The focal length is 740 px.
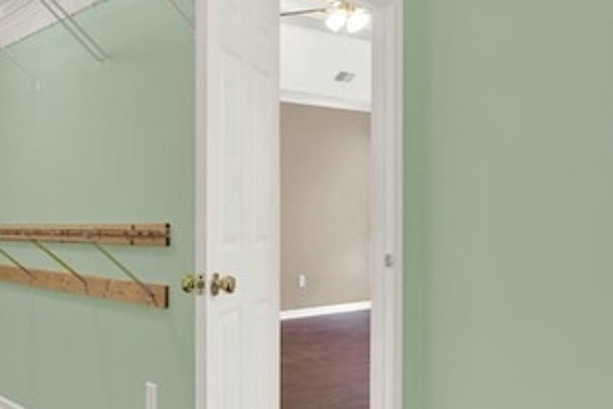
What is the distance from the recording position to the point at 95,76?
3461mm

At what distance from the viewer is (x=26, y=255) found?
4.08 m

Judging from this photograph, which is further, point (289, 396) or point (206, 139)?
point (289, 396)

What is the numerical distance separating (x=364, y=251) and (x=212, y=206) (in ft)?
22.2

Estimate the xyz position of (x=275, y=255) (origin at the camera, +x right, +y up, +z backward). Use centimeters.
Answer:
(-12, -19, -275)

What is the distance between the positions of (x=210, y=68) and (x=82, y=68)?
165 centimetres

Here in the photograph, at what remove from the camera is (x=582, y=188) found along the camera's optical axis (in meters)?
2.84

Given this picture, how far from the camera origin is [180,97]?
2876 millimetres

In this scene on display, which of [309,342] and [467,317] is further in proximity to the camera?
[309,342]

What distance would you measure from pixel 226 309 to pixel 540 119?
1514 mm

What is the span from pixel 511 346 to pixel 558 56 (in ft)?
3.85

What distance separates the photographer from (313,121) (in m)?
8.25

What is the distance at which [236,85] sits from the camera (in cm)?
237

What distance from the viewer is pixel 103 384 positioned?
3332 millimetres

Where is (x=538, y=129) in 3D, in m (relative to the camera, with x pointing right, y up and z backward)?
(0.92, 0.30, -2.98)

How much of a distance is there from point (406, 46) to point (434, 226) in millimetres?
808

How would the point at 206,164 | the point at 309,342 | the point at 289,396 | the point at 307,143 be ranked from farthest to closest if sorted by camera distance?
the point at 307,143
the point at 309,342
the point at 289,396
the point at 206,164

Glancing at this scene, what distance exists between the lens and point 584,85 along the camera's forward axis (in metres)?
2.84

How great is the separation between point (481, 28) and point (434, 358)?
1.46 m

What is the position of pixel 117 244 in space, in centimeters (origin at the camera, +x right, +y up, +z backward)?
(-82, -17, -319)

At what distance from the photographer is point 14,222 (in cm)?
422

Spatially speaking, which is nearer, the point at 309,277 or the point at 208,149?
the point at 208,149

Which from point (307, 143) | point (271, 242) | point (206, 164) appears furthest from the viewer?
point (307, 143)
